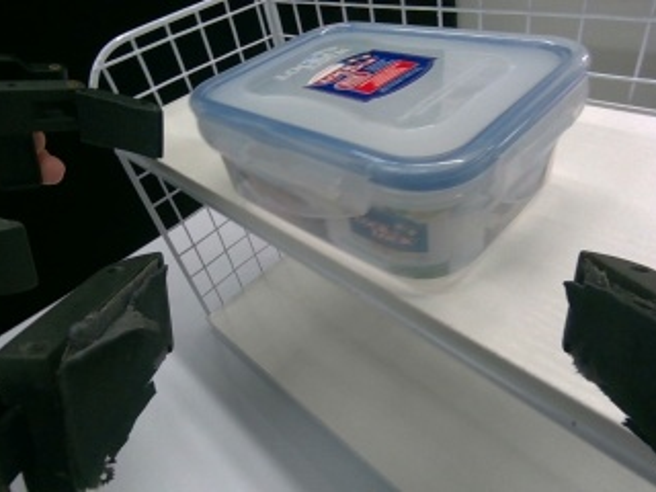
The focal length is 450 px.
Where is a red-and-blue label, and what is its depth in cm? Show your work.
Location: (374, 72)
Opposite edges: (322, 90), (422, 57)
Apparent size = sqrt((422 - 322)^2 + (90 - 57)^2) = 105 px
Real size ≈ 3.9 cm
Distance = focal length * real size / apparent size = 450 * 3.9 / 105 = 16.7 cm
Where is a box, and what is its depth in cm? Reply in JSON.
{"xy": [382, 128], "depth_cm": 12.9}
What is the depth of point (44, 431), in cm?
6.1
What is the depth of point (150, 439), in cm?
34.5
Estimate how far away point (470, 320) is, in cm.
13.2
